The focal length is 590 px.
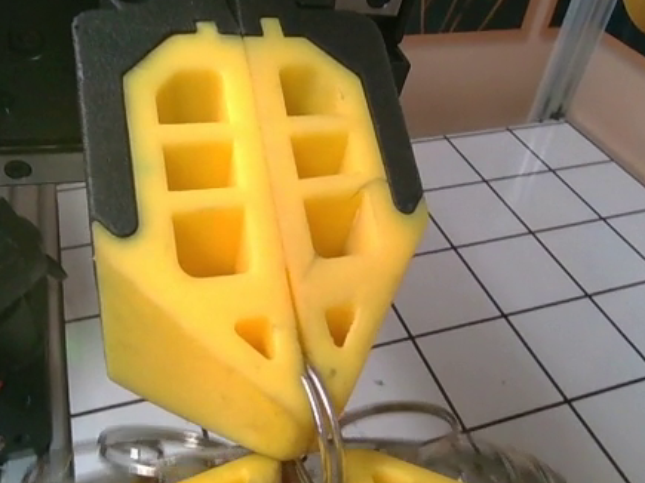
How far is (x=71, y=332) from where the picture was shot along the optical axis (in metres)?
0.504

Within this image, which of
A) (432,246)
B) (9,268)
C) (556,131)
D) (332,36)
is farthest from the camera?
(556,131)

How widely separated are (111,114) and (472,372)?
481mm

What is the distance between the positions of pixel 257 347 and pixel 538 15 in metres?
0.869

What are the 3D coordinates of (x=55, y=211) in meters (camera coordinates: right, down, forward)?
(-0.289, -0.033, 0.621)

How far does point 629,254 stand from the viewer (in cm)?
65.7

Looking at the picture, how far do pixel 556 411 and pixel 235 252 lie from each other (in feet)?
1.567

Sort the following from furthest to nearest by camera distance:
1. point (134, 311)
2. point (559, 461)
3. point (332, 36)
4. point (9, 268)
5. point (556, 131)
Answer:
1. point (556, 131)
2. point (559, 461)
3. point (9, 268)
4. point (332, 36)
5. point (134, 311)

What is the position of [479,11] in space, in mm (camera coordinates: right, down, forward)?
(206, -303, 791)

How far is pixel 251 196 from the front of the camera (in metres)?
0.085

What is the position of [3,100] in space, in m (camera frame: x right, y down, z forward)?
(-0.063, -0.028, 0.113)

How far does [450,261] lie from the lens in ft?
2.039

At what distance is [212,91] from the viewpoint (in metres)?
0.092

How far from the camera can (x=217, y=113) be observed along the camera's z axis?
9.3 cm

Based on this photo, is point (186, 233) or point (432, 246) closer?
point (186, 233)

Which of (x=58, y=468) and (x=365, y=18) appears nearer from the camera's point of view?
(x=365, y=18)

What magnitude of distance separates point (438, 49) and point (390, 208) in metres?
0.773

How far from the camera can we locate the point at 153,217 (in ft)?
0.258

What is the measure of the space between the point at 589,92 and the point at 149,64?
0.914 metres

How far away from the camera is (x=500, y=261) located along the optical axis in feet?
2.064

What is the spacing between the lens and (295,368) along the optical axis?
77 millimetres

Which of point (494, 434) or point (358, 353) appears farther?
point (494, 434)
